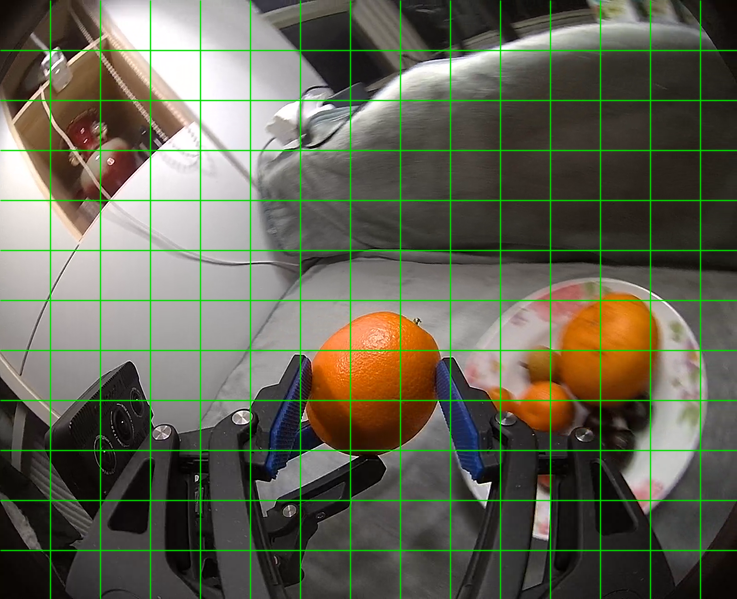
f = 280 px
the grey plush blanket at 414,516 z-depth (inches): 6.2
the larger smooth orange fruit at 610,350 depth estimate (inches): 4.1
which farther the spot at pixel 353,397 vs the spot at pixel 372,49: spot at pixel 372,49
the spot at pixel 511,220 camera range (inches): 9.0
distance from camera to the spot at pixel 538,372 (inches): 6.3
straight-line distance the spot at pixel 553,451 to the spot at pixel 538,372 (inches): 4.5
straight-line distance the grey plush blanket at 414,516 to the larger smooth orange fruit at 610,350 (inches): 6.7
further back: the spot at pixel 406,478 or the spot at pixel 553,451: spot at pixel 406,478
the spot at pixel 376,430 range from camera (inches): 4.2
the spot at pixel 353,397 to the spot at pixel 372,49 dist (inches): 41.9
